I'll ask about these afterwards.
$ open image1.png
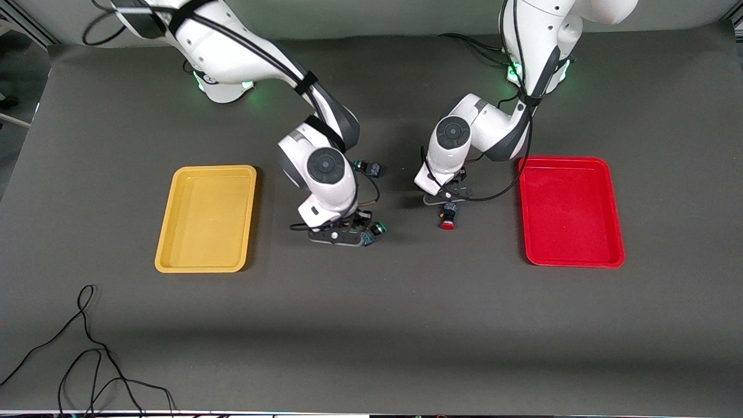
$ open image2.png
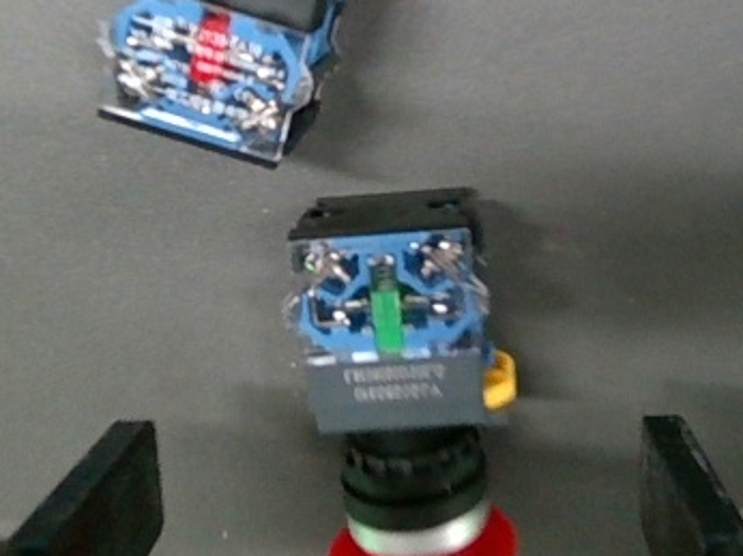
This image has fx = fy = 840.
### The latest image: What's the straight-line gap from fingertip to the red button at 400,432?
0.014 m

